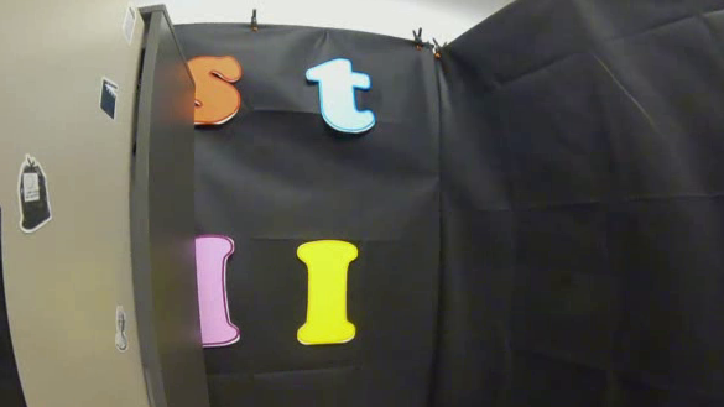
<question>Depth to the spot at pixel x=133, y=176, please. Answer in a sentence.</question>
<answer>Seen from the camera, the spot at pixel x=133, y=176 lies at a depth of 32.6 centimetres.</answer>
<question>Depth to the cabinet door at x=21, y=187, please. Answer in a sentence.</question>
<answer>Seen from the camera, the cabinet door at x=21, y=187 lies at a depth of 15.4 centimetres.</answer>
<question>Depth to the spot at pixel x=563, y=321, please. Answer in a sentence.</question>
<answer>Seen from the camera, the spot at pixel x=563, y=321 lies at a depth of 61.8 centimetres.</answer>
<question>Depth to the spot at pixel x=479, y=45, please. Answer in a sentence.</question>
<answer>Seen from the camera, the spot at pixel x=479, y=45 lies at a depth of 90.5 centimetres.</answer>
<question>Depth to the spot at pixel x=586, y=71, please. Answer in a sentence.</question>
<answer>Seen from the camera, the spot at pixel x=586, y=71 lies at a depth of 61.4 centimetres.</answer>
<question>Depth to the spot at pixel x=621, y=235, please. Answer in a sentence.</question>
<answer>Seen from the camera, the spot at pixel x=621, y=235 lies at a depth of 54.1 centimetres.</answer>
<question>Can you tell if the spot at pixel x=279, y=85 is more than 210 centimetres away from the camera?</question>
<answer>no</answer>
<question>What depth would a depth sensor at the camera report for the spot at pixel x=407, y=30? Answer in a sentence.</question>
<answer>The image puts the spot at pixel x=407, y=30 at a depth of 111.3 centimetres.</answer>
